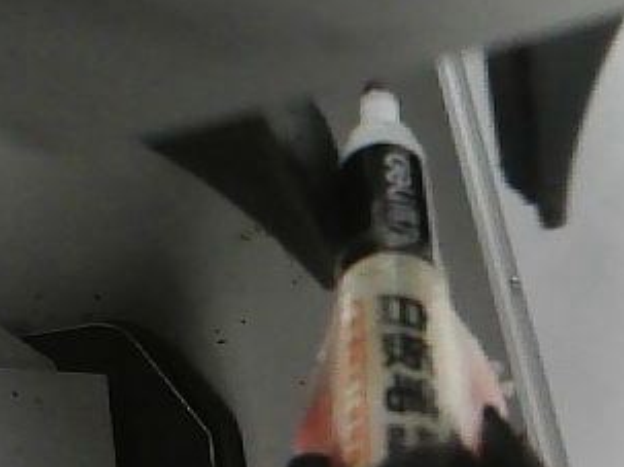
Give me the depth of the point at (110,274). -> The point at (110,274) appears at a camera distance of 102.6 cm.
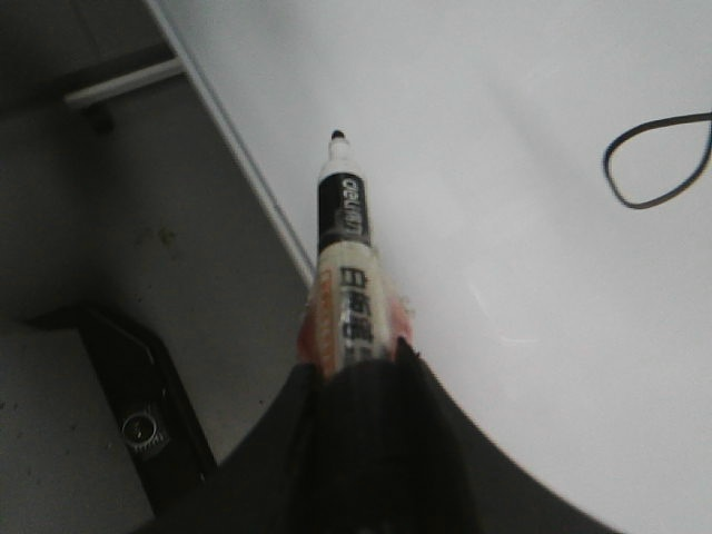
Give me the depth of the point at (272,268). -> The point at (272,268) appears at a camera distance of 102.9 cm.
